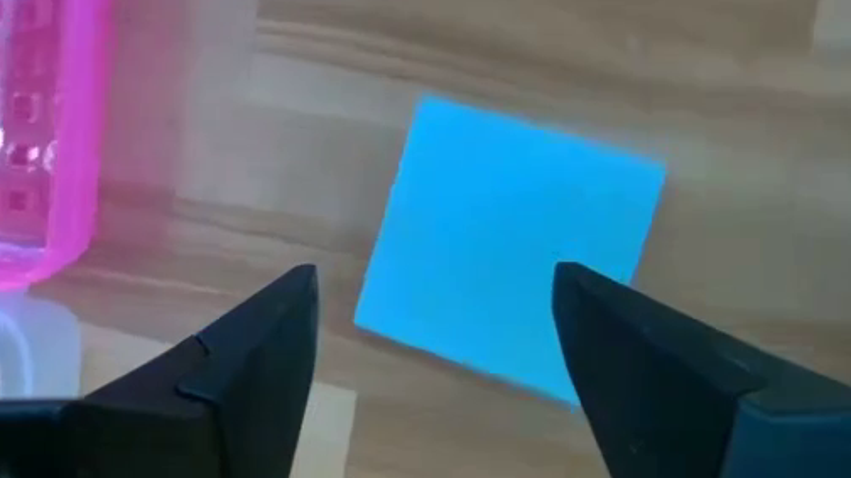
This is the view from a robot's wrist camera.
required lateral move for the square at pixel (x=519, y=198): right
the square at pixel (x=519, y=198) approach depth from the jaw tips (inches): 2.4
